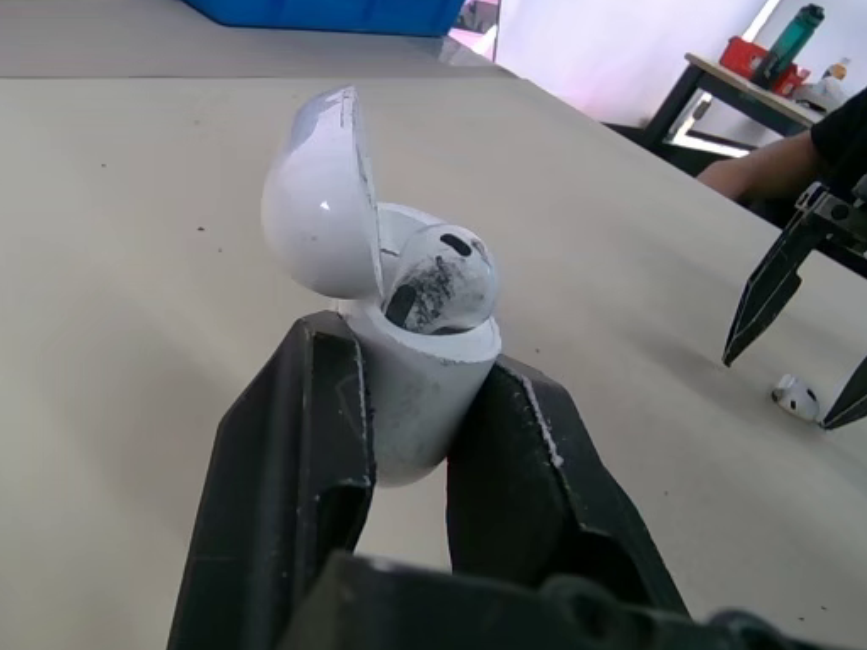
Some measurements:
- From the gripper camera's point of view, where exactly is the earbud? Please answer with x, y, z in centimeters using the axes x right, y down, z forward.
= [1.1, -0.6, 7.5]
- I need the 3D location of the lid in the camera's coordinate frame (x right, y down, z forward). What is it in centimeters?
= [-0.3, -1.2, 7.0]
